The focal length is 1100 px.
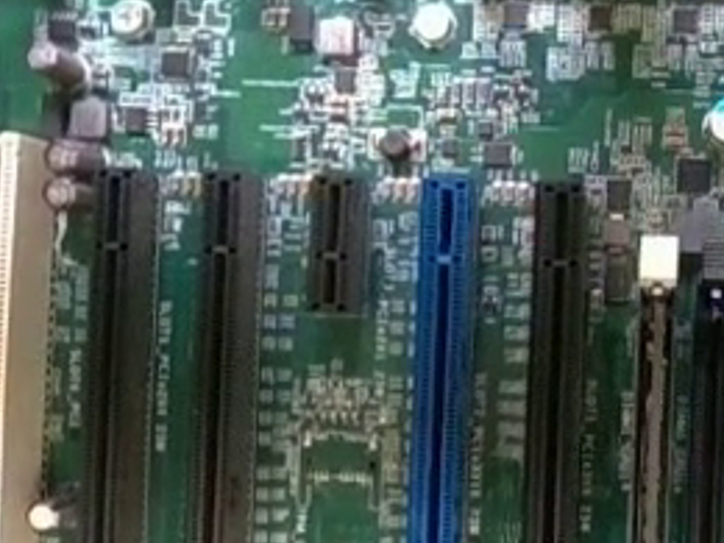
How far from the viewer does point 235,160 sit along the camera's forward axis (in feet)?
0.708

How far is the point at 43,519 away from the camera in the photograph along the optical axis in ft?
0.680

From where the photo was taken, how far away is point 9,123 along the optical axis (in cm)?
22.5

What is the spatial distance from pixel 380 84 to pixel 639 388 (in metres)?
0.075

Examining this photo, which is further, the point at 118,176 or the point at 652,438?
the point at 118,176

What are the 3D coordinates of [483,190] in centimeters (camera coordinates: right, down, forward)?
(2.3, -1.5, 20.4)

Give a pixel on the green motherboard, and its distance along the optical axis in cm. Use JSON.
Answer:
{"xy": [343, 458], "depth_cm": 20.8}

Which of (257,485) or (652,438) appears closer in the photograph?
(652,438)

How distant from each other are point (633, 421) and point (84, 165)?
0.364 ft

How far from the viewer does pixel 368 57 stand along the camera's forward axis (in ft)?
0.693

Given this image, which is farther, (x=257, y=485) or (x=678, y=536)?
(x=257, y=485)

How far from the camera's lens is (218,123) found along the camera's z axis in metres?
0.217

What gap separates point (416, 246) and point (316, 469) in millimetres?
46

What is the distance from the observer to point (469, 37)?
20.7cm

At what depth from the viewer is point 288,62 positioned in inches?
8.45

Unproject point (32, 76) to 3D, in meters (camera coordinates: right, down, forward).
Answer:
(-0.062, -0.037, 0.225)

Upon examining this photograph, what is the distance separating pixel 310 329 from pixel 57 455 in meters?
0.054

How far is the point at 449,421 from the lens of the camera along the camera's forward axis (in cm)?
19.8
